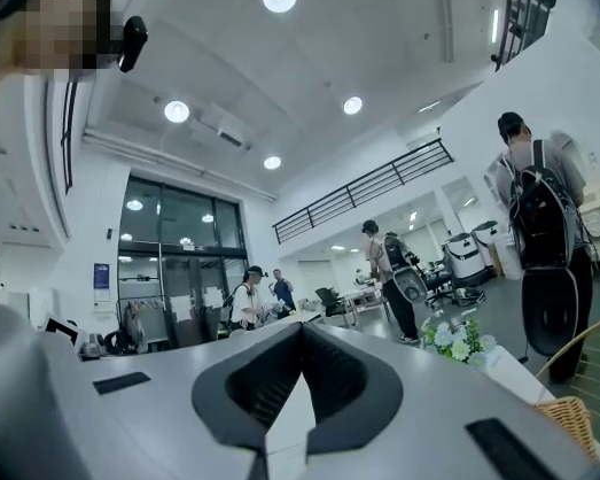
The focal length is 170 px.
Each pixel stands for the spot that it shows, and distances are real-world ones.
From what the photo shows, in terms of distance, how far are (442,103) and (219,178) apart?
7566 millimetres

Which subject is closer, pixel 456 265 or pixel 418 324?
pixel 418 324

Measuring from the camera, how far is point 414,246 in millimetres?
7143

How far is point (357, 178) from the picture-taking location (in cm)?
488.6

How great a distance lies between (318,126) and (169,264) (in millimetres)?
5812

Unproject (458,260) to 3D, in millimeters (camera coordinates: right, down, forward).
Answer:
(3057, 394, 2618)

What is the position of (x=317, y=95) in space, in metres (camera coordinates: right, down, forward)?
(0.466, -4.122, 4.087)

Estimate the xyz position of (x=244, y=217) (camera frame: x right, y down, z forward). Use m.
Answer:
(-1.828, -0.741, 5.581)

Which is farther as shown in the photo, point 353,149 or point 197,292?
point 353,149

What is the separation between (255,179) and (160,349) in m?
5.927

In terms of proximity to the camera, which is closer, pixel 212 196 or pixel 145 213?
pixel 145 213

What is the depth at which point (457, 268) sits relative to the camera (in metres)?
2.627

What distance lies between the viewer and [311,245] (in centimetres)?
551.9

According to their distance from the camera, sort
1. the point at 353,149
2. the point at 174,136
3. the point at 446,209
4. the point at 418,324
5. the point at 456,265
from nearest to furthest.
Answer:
the point at 418,324 → the point at 456,265 → the point at 446,209 → the point at 174,136 → the point at 353,149

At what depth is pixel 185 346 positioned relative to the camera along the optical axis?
9.508 ft

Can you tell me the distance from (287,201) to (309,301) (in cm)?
381.5

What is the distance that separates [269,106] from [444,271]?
234.78 inches

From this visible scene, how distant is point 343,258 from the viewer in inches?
325.65

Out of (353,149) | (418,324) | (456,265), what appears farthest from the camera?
(353,149)

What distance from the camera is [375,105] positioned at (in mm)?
4369

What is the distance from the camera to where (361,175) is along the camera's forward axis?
486.8 cm

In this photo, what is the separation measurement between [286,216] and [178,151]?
4095 millimetres

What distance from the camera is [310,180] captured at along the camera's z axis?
5937 mm
